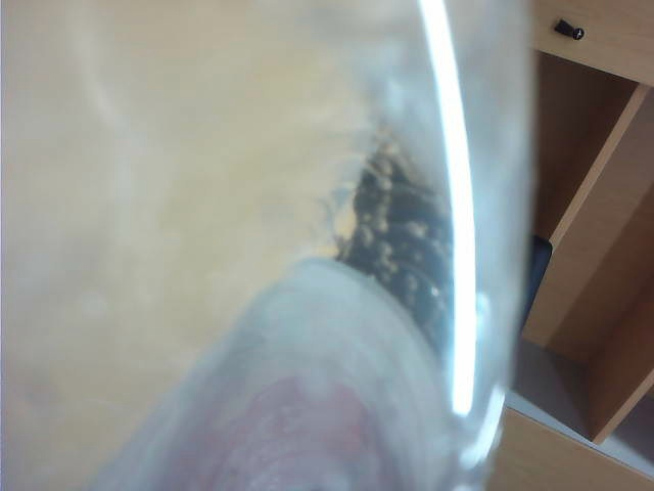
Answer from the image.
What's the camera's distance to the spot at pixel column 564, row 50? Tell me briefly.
About 111.5 cm.
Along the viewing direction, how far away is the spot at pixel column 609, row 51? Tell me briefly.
Maybe 107.3 cm.
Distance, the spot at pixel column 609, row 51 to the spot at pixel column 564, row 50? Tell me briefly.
Somewhere around 9.6 cm.
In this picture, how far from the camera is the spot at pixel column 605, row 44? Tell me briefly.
About 107.2 cm from the camera.
